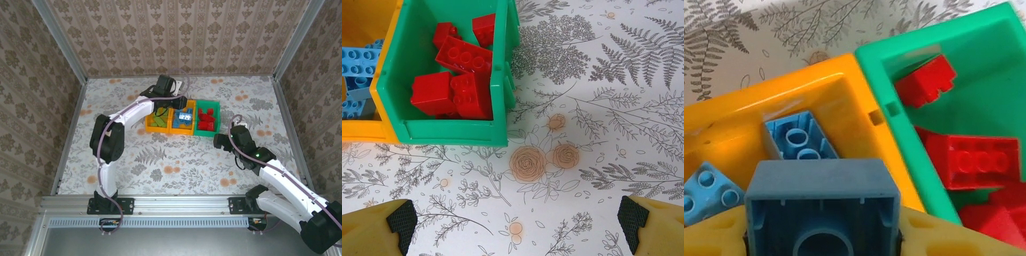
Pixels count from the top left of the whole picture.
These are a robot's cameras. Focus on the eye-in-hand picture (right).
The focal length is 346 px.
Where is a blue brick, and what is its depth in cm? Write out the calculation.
Pixel: (821, 222)
Edge pixels: (747, 234), (900, 234)
Size in the image = 900 − 747 = 153 px
Real size ≈ 3.2 cm
Depth = focal length × real size ÷ size in the image = 346 × 3.2 ÷ 153 = 7.2 cm
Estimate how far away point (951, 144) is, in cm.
20.8
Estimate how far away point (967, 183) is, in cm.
21.0
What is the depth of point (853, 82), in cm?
16.8
